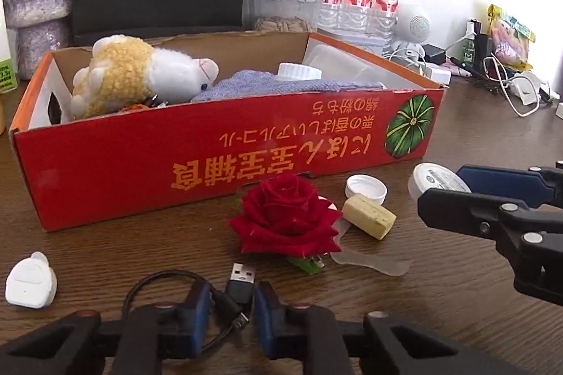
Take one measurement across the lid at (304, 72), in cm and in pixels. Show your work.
Real size ≈ 3.7 cm
Edge pixels: (277, 71), (322, 73)
Size in the image = √((322 − 277)² + (73 − 71)²) = 45 px
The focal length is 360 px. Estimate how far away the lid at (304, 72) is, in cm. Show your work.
Depth = focal length × real size / size in the image = 360 × 3.7 / 45 = 29.6 cm
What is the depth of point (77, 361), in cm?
7.2
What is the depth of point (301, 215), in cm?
18.1
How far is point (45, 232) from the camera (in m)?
0.206
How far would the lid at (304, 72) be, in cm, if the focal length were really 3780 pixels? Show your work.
Depth = focal length × real size / size in the image = 3780 × 3.7 / 45 = 310.8 cm
